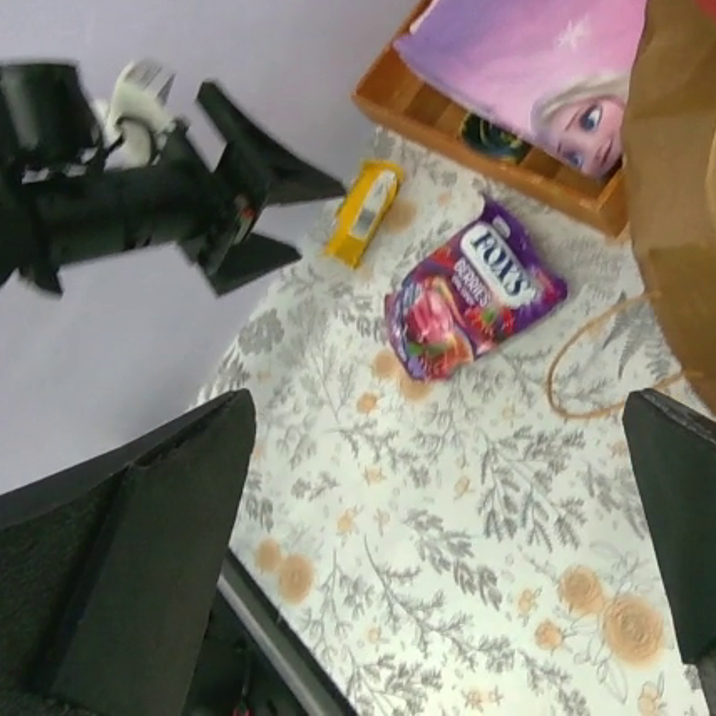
The span of the purple packet from edge to edge is 6 in.
In this image, the depth of the purple packet is roughly 21 in.
